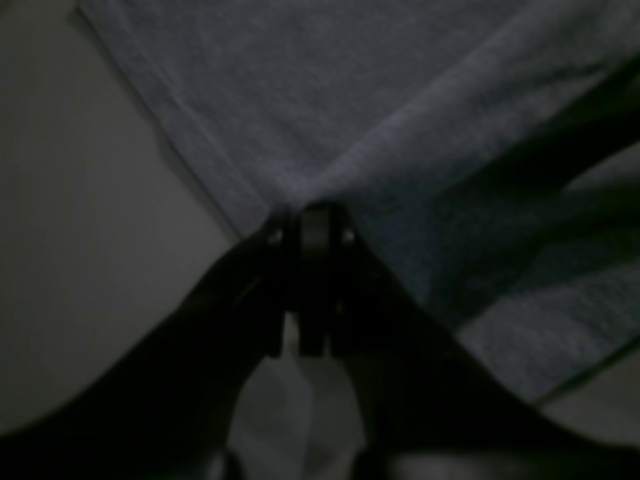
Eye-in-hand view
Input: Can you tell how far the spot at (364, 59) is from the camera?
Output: About 179 mm.
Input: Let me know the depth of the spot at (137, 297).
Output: About 206 mm.
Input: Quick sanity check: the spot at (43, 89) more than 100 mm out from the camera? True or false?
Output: True.
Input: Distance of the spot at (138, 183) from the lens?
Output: About 218 mm.
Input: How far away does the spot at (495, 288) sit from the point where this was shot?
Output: About 145 mm.
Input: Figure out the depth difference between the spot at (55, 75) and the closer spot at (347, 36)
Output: About 70 mm.
